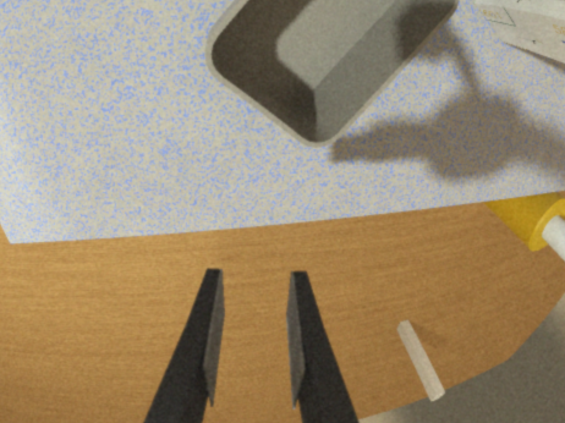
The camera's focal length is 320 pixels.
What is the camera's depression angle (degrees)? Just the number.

52

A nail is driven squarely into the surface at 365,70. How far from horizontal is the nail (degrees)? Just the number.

0

